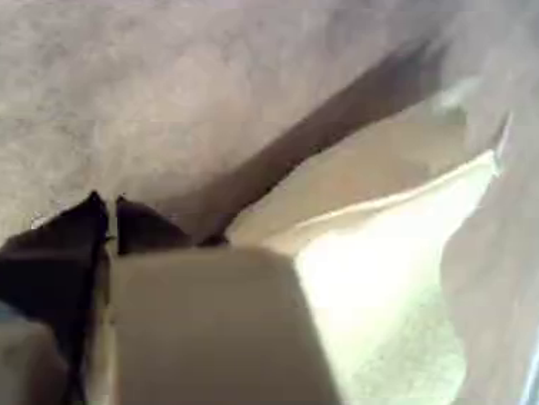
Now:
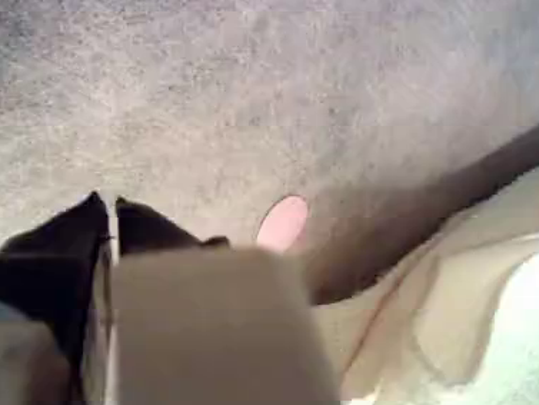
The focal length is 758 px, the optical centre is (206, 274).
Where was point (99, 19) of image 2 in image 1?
out of view
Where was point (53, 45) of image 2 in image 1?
out of view
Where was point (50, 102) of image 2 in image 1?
out of view
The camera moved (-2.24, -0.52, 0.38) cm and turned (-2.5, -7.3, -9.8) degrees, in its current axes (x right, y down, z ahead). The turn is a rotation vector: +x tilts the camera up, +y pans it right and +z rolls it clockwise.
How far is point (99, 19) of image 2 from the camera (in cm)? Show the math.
Same point in image 1: out of view, so can't triangulate
Depth ≈ 8.3 cm
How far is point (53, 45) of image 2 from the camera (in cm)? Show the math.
Same point in image 1: out of view, so can't triangulate
Depth ≈ 8.1 cm
